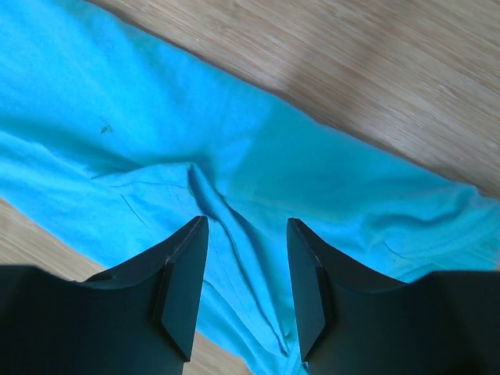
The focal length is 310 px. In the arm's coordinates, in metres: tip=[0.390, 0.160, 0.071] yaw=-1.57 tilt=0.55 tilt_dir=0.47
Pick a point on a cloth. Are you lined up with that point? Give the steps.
Cloth: pixel (130, 138)
Spot straight below the gripper: (265, 190)
Error right in the picture ~ -0.093 m
Error up in the picture ~ 0.025 m
Picture right, in the arm's axes = (cos(yaw), sin(yaw)) = (cos(-1.57), sin(-1.57)) = (0.001, -1.000)
Picture up, in the arm's axes = (-sin(yaw), cos(yaw)) = (1.000, 0.001)
Move = error right * picture right + error up * picture up = -0.093 * (0.001, -1.000) + 0.025 * (1.000, 0.001) = (0.025, 0.093) m
New position = tip + move = (0.390, 0.160) + (0.025, 0.093) = (0.415, 0.253) m
Distance to move = sqrt(0.025**2 + 0.093**2) = 0.096 m
Lined up (within 0.02 m)? 0.096 >= 0.02, so no
